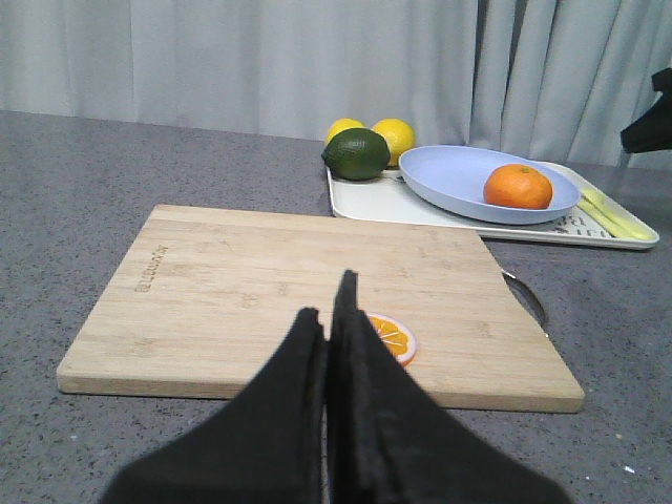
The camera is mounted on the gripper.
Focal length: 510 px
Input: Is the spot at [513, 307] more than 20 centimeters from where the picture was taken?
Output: Yep.
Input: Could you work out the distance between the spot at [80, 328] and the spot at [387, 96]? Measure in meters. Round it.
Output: 0.59 meters.
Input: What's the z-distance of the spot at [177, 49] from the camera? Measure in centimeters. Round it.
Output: 75 centimeters.
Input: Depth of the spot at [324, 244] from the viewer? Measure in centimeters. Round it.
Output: 48 centimeters.
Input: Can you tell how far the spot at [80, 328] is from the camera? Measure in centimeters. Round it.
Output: 36 centimeters.
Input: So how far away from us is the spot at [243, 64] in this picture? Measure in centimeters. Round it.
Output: 78 centimeters.
